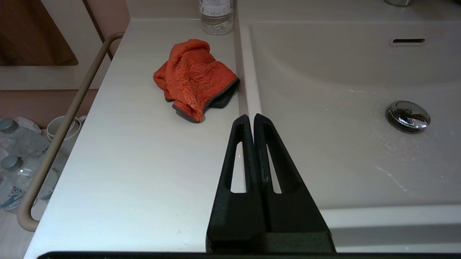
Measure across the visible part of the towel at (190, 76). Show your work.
Physical size ≈ 10.2 cm
Edge pixels: (169, 53), (219, 108)
Size in the image = √((219 − 169)² + (108 − 53)²) = 74 px
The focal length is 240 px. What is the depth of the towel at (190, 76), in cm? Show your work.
Depth = focal length × physical size ÷ size in the image = 240 × 10.2 ÷ 74 = 33.1 cm
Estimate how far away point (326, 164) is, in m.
0.35
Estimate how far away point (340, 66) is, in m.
0.45
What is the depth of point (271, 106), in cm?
38.4
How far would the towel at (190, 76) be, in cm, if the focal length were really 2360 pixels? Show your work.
Depth = focal length × physical size ÷ size in the image = 2360 × 10.2 ÷ 74 = 325.3 cm
